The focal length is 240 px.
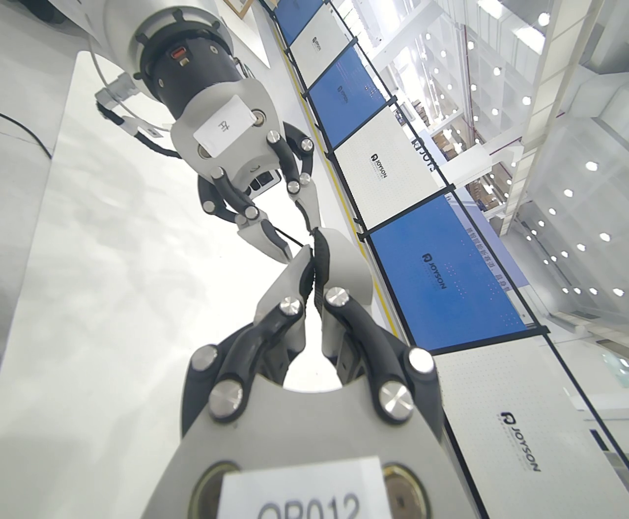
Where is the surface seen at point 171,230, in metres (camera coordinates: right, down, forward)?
(-0.213, -0.025, 0.316)

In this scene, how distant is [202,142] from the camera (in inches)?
5.51

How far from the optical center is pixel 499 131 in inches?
203.44

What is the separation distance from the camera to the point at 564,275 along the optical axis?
5.733 metres

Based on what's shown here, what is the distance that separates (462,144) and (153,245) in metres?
7.187

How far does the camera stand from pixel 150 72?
139mm

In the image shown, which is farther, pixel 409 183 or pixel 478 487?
pixel 409 183

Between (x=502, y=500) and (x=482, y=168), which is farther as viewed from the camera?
(x=482, y=168)

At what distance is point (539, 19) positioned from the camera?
3403mm

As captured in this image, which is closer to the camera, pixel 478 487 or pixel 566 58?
pixel 478 487

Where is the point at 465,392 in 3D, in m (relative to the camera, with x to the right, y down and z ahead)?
(1.153, 1.142, 1.742)

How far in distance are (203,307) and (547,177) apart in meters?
7.295

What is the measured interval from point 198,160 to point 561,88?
227.61 inches

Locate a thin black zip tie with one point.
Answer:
(289, 237)

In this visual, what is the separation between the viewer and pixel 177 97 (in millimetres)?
139

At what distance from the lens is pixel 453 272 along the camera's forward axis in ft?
7.001

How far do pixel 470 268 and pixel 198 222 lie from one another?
92.44 inches

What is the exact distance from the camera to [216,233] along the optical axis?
37.7 centimetres
